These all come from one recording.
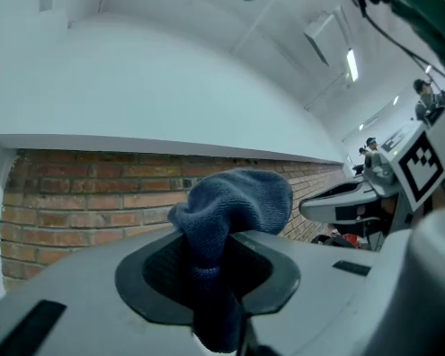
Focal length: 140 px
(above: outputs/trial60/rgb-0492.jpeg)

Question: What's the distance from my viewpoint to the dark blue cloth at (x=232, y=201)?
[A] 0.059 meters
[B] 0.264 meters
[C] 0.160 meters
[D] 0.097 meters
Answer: [D] 0.097 meters

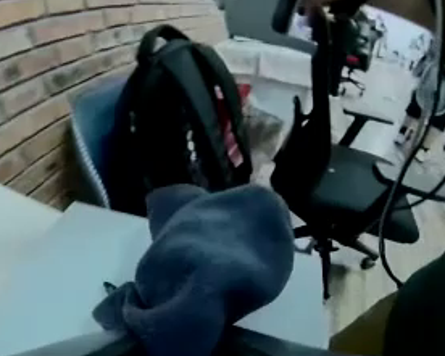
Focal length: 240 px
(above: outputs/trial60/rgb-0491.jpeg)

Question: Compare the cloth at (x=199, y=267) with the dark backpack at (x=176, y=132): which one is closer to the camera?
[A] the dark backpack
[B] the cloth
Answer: [B] the cloth

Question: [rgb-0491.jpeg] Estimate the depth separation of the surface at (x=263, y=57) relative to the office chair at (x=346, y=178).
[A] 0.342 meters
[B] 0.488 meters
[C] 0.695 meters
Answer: [B] 0.488 meters

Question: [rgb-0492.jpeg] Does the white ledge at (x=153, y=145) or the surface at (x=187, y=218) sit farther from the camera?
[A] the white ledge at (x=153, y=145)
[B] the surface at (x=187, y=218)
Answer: [A] the white ledge at (x=153, y=145)

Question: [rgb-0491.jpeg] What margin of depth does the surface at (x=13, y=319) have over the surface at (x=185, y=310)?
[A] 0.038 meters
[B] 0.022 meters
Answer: [A] 0.038 meters

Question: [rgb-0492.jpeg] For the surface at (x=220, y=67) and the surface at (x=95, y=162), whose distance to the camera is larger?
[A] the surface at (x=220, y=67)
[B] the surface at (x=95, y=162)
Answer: [A] the surface at (x=220, y=67)

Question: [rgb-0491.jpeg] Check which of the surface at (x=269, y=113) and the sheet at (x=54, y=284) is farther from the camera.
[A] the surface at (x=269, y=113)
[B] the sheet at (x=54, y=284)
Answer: [A] the surface at (x=269, y=113)

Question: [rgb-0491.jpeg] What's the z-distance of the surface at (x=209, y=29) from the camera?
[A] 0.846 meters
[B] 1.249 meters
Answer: [B] 1.249 meters

